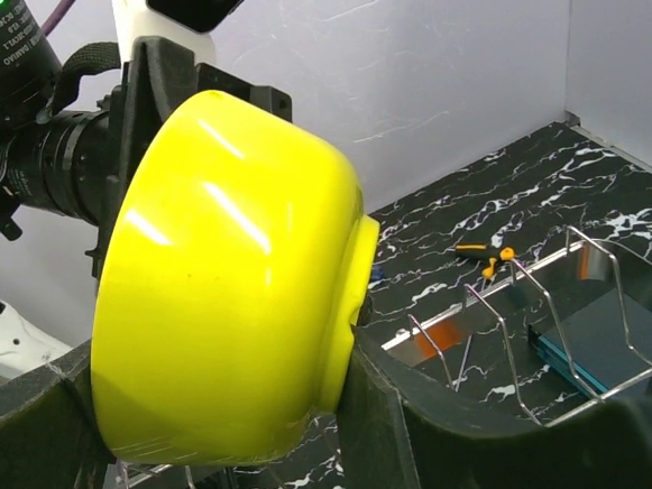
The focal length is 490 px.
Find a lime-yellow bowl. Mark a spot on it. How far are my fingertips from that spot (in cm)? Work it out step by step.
Where the fingertips would meet: pixel (230, 331), depth ≈ 14.9 cm
Lime-yellow bowl: pixel (240, 251), depth ≈ 10.0 cm
Ahead = object depth - fingertip depth = 10.0 - 14.9 = -4.9 cm
Right of the fingertips ≈ 0.5 cm
Down from the fingertips ≈ -2.2 cm
Total distance = sqrt(ahead^2 + right^2 + down^2) = sqrt((-4.9)^2 + 0.5^2 + (-2.2)^2) = 5.4 cm
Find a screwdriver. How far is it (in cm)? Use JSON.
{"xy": [492, 255], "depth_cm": 68.6}
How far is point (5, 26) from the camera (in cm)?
20.5
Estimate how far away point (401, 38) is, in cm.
67.7
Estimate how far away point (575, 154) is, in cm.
76.4
